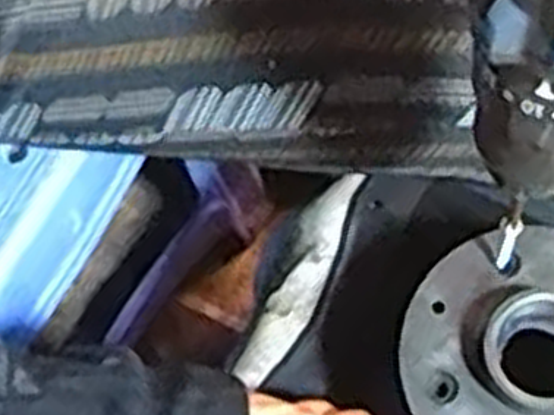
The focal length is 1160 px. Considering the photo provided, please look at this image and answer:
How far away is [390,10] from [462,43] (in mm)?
28

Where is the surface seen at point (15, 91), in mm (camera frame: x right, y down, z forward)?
(-100, -44, 462)

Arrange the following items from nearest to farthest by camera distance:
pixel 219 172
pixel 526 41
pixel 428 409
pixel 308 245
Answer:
1. pixel 526 41
2. pixel 428 409
3. pixel 308 245
4. pixel 219 172

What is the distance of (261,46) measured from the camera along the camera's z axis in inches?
16.93

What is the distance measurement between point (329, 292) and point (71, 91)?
0.133 meters

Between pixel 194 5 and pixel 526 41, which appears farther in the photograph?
pixel 194 5

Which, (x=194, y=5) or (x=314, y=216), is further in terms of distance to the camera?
(x=314, y=216)

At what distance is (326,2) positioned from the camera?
418 mm

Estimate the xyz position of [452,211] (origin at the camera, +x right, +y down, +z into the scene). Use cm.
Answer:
(7.3, 0.2, 48.3)

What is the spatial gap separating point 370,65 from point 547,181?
11.6 centimetres

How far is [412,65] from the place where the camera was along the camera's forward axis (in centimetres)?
41.9

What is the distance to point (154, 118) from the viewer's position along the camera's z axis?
45.9 centimetres

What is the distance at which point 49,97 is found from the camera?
1.507 ft

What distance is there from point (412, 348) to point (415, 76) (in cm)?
9.8

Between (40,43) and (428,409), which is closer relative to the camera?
(428,409)

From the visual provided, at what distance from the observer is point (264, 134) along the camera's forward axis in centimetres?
45.3

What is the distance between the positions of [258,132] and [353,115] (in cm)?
4.0

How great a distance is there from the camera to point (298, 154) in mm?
459

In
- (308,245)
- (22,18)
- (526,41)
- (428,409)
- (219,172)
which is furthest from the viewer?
(219,172)

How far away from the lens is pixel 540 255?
41.1 centimetres

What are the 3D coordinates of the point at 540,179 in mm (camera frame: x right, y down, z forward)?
(74, -8, 323)

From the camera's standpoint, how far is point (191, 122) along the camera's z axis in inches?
18.00

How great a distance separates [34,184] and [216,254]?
0.234 meters
